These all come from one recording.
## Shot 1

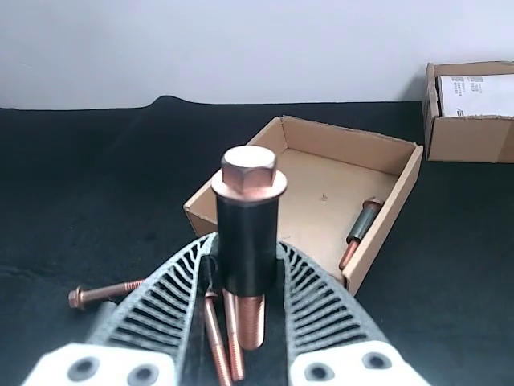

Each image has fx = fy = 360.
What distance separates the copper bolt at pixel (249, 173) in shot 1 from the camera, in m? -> 0.102 metres.
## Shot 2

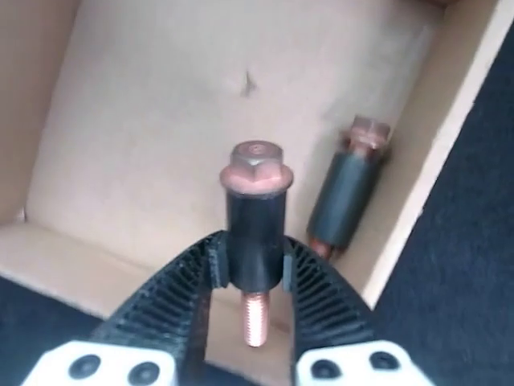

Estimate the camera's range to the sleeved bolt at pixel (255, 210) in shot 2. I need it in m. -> 0.107 metres.
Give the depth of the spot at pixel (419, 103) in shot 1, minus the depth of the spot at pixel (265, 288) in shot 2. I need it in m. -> 0.332 metres.
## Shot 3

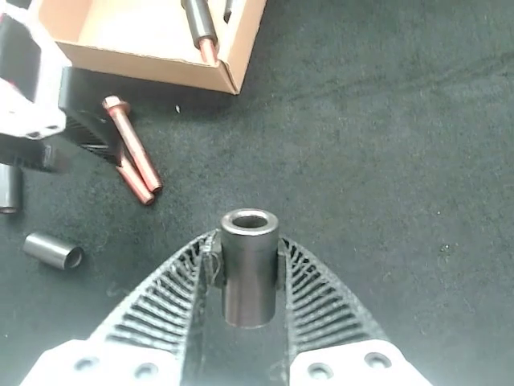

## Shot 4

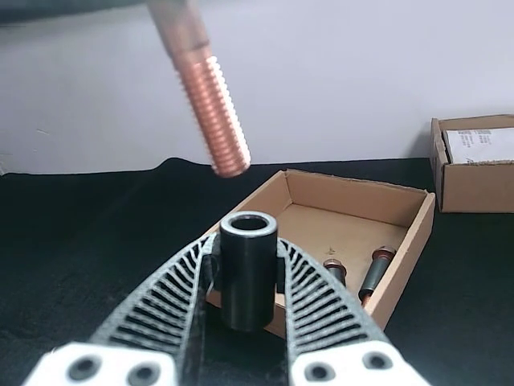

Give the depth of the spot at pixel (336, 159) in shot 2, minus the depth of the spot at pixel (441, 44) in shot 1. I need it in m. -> -0.249 metres.
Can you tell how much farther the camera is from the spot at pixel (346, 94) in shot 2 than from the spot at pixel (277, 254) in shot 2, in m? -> 0.043 metres.
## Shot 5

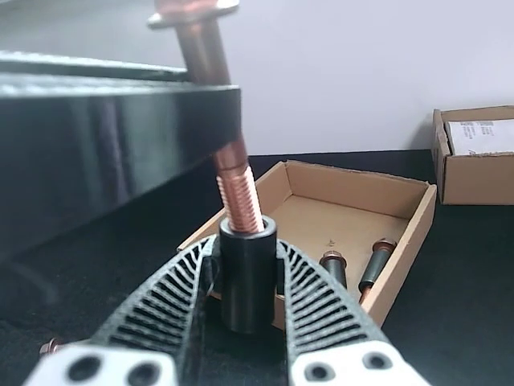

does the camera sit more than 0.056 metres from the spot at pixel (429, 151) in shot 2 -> Yes.
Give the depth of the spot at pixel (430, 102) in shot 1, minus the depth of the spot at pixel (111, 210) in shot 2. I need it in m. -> 0.180 metres.
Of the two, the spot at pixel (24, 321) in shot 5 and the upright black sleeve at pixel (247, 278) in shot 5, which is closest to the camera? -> The upright black sleeve at pixel (247, 278) in shot 5.
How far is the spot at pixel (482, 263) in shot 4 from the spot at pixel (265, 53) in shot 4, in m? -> 0.312 metres.
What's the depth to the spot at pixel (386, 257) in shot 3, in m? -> 0.219 metres.
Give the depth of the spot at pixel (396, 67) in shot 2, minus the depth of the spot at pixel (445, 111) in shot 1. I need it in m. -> -0.212 metres.
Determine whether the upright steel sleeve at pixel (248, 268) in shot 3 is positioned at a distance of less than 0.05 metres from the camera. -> No.
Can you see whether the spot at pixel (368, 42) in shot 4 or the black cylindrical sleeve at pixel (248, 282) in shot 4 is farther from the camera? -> The spot at pixel (368, 42) in shot 4.
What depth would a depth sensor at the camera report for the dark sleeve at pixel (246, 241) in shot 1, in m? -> 0.113 metres.
